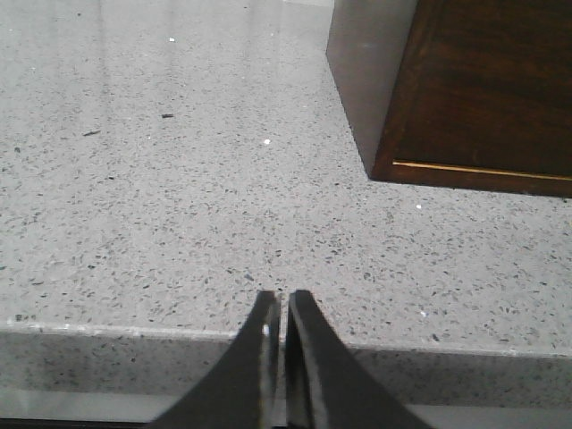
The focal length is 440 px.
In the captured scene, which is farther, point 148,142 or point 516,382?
point 148,142

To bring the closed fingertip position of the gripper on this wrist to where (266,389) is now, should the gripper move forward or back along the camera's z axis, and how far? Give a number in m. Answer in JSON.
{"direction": "back", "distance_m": 0.045}

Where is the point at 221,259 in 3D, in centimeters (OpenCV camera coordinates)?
(-2.9, 2.8, 19.9)

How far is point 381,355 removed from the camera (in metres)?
0.17

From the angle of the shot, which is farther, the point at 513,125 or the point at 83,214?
the point at 513,125

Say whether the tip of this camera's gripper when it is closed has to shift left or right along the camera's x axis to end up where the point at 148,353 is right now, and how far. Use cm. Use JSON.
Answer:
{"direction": "left", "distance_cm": 5.1}

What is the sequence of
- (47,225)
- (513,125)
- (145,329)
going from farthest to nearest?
(513,125)
(47,225)
(145,329)

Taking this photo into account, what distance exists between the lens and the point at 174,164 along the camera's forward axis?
0.26 m

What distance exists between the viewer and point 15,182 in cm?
22.8

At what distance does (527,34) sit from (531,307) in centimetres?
13.3

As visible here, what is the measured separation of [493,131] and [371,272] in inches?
4.61

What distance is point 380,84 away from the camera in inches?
10.28

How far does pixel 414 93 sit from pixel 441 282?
101 mm

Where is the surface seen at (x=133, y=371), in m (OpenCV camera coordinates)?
(-0.059, 0.067, 0.171)

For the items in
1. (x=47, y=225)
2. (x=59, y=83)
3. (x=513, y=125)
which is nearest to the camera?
(x=47, y=225)

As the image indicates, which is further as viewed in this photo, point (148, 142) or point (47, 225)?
point (148, 142)

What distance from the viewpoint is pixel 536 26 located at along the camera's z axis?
0.22 meters

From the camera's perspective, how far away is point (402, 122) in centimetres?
24.7

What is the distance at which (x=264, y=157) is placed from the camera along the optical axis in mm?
278

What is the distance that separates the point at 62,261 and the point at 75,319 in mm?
33

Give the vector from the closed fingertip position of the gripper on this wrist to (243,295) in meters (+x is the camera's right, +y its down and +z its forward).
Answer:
(-0.017, 0.008, 0.067)

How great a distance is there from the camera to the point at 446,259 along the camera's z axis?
8.48 inches

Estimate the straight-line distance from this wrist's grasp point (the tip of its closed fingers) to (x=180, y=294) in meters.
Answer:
0.08

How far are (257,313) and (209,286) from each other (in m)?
0.09

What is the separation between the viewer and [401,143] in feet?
0.84

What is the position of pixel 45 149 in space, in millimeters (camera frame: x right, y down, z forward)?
(-139, -27, 257)

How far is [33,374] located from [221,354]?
0.07 m
